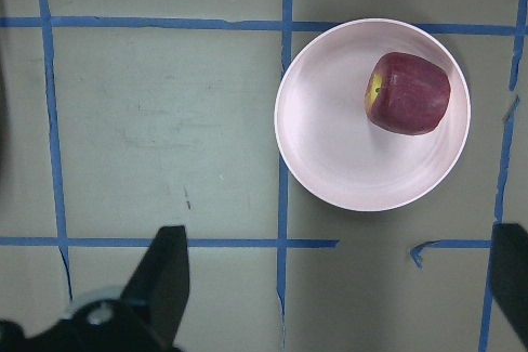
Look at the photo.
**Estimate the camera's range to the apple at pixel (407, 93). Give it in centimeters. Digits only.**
44.7

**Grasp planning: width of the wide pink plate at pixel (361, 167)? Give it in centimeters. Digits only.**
19.7

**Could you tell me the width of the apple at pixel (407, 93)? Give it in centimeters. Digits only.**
7.7

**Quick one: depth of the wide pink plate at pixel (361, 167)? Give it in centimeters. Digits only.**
53.8

